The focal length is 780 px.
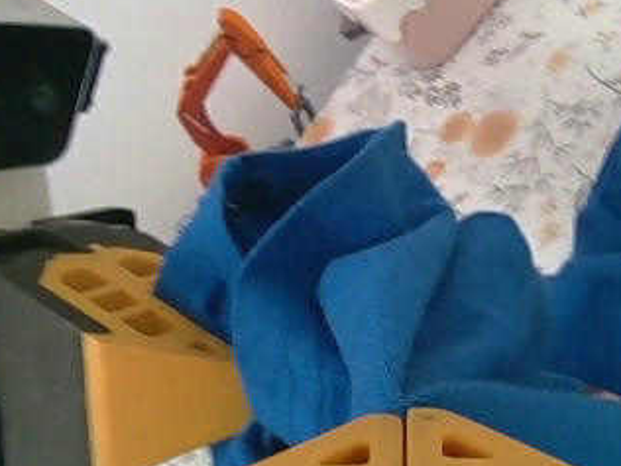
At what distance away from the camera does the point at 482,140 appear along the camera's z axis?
542 millimetres

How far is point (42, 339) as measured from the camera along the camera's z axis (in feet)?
0.622

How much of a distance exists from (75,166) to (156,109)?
88mm

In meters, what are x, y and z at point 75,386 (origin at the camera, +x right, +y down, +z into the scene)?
(-0.053, 0.034, 0.186)

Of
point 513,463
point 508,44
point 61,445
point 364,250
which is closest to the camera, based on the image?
point 513,463

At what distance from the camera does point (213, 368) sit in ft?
0.602

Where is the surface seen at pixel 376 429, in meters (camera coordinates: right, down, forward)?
(0.007, 0.022, 0.087)

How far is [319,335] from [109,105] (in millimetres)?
616

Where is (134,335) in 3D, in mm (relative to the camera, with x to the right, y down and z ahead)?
(-40, 23, 185)

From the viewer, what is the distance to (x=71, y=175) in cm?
72.5

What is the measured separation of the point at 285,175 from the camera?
18.7 cm

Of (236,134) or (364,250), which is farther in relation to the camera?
(236,134)

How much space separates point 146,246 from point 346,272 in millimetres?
101

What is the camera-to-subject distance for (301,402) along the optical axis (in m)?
0.144

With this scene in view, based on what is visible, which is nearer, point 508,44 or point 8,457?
point 8,457

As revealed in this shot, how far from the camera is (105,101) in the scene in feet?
2.353

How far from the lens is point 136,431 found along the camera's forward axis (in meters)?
0.183

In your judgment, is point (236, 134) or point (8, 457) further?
point (236, 134)

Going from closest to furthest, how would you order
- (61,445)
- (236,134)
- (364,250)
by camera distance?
(364,250), (61,445), (236,134)

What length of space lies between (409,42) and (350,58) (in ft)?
0.722

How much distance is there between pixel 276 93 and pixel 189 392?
630 millimetres

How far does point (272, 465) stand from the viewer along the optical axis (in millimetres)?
81
